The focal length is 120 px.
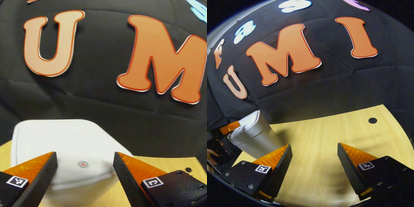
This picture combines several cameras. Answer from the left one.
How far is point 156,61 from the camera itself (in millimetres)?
400

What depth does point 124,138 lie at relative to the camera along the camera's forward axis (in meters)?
0.549

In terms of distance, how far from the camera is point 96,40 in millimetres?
407

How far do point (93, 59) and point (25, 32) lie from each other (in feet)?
1.423

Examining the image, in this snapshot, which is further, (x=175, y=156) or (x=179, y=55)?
(x=175, y=156)

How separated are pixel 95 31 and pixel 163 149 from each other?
2.322 feet

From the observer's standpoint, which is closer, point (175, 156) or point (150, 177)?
point (150, 177)

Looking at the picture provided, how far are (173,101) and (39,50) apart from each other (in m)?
0.648

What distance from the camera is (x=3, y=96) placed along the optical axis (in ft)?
1.774

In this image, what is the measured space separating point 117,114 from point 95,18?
0.471m

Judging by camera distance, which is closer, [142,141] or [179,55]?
[179,55]

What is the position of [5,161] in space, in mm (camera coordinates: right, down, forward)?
(-389, 285, 309)

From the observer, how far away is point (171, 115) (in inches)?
18.46

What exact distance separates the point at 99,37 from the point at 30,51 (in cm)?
33.5

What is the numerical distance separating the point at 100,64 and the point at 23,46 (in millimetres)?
435

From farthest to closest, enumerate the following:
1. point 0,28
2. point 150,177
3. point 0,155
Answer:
1. point 0,28
2. point 0,155
3. point 150,177

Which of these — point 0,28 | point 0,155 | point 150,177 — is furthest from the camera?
point 0,28

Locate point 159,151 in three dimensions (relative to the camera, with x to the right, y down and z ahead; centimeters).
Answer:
(30.9, 29.1, 55.3)

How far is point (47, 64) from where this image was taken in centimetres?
45.0

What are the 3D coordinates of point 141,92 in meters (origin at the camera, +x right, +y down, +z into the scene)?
(0.151, -0.049, 0.453)

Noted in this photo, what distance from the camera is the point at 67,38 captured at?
1.328 feet

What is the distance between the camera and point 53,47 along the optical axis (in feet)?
1.423

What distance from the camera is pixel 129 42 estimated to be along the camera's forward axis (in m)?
0.393
